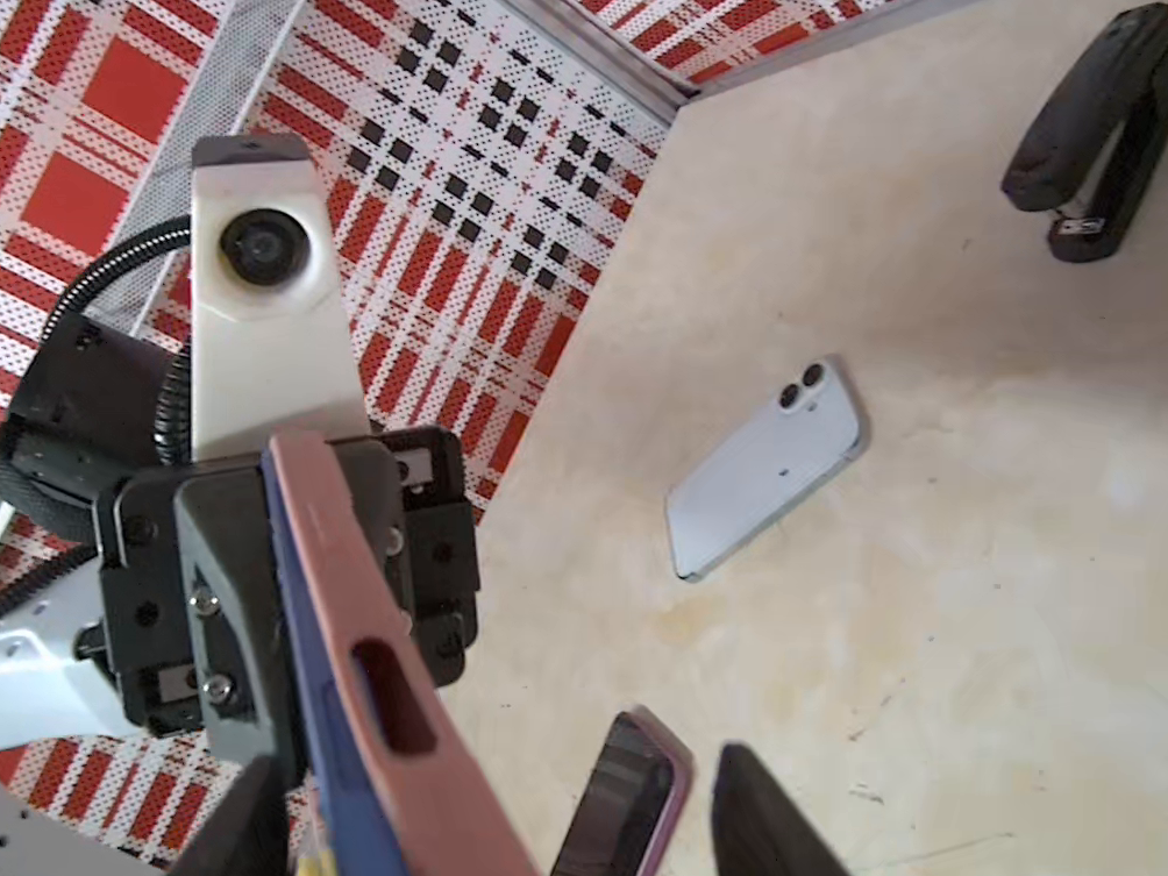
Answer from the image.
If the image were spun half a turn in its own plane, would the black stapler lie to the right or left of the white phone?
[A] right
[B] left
B
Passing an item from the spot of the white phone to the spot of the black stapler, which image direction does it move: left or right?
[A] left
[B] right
B
